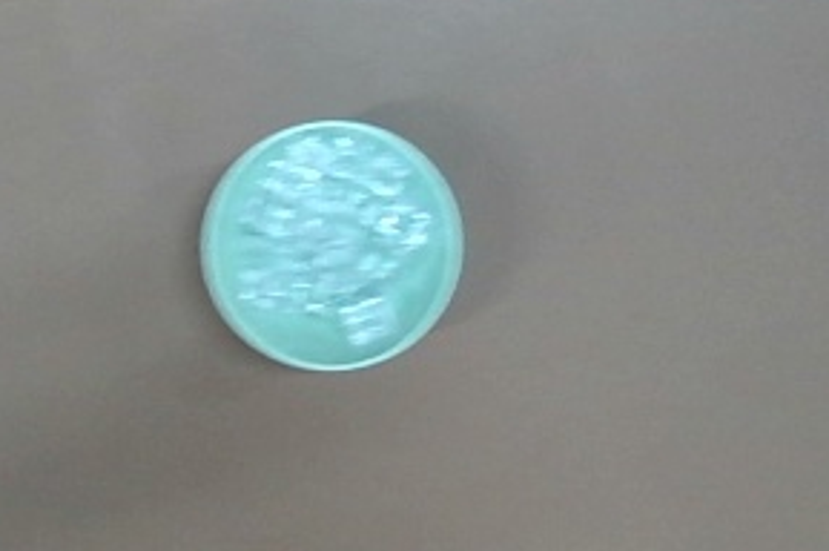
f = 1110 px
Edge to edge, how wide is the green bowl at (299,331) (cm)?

about 13.9 centimetres

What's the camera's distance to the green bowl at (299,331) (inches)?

about 24.0 inches

